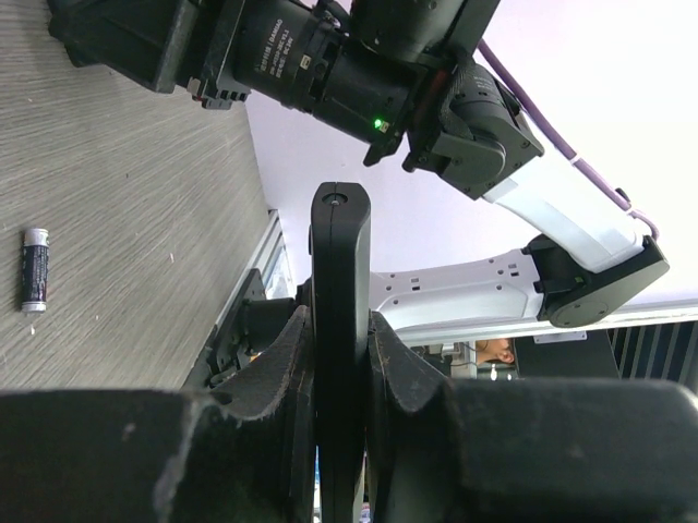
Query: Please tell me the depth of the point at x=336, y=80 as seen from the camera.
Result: I'd estimate 9.7 inches.
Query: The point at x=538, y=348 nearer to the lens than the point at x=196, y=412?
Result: no
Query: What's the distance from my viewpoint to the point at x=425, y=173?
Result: The camera is 29.5 inches from the point at x=425, y=173.
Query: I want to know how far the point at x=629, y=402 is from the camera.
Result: Looks like 1.3 inches.
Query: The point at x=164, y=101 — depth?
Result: 15.0 inches.
